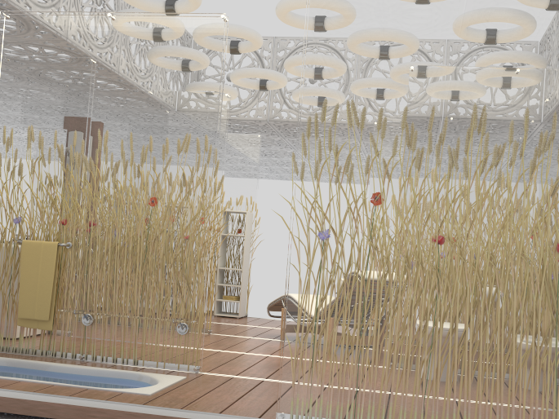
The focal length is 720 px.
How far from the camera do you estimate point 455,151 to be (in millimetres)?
3695

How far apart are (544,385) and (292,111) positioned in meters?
7.29

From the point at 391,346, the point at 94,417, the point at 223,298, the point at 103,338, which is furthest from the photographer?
the point at 223,298

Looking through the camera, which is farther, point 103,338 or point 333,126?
point 103,338

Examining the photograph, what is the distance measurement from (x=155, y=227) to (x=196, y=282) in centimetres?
51

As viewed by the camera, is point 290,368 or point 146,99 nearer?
point 290,368

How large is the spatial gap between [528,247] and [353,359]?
41.0 inches

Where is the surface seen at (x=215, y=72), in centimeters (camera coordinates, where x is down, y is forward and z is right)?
(-99, 528, -46)

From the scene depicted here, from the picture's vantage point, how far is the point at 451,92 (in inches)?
147

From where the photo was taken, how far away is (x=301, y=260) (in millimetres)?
3794

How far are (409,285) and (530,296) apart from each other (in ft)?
1.96

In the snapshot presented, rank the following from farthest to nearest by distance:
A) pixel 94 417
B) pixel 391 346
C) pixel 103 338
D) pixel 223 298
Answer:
pixel 223 298
pixel 103 338
pixel 94 417
pixel 391 346

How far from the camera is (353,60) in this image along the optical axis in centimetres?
383

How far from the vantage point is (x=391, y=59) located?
3.79m

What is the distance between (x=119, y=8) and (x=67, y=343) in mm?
4294

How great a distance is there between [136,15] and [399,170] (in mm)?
2684

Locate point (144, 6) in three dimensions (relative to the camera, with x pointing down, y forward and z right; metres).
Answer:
(-1.81, 6.52, -1.20)

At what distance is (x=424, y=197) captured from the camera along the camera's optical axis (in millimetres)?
3705

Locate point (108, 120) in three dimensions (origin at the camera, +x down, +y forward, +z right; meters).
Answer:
(-0.66, 5.41, -1.27)

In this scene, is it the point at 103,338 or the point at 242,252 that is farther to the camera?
the point at 242,252

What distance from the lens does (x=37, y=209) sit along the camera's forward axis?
17.9ft

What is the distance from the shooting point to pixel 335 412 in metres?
3.70

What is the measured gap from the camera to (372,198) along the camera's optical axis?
3752 millimetres
